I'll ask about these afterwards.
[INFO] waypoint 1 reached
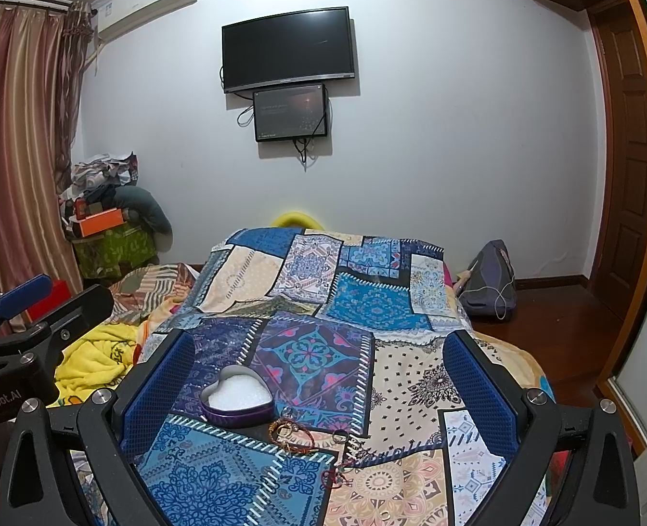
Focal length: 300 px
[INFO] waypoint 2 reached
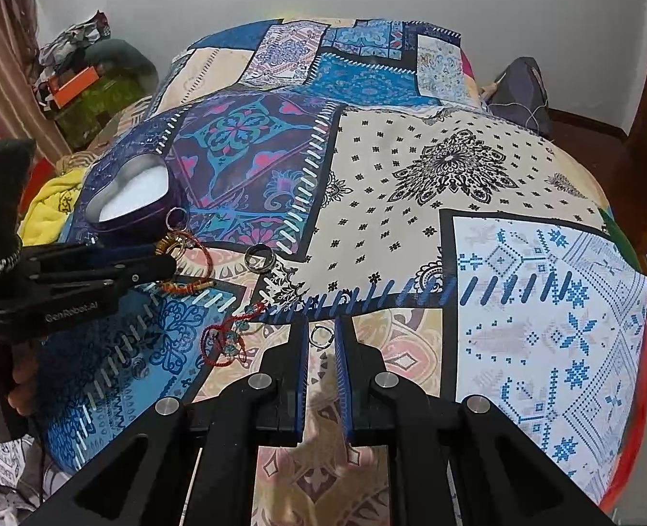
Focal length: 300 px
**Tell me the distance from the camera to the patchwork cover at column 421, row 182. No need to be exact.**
about 0.2 m

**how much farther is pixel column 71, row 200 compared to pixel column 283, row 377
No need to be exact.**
about 0.4 m

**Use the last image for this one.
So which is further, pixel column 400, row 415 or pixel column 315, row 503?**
pixel column 315, row 503

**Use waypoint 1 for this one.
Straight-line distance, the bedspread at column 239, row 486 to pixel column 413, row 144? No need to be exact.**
about 1.6 m

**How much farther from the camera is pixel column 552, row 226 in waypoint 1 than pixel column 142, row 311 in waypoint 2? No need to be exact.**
1.3 m

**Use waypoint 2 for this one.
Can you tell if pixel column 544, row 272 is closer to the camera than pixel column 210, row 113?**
yes

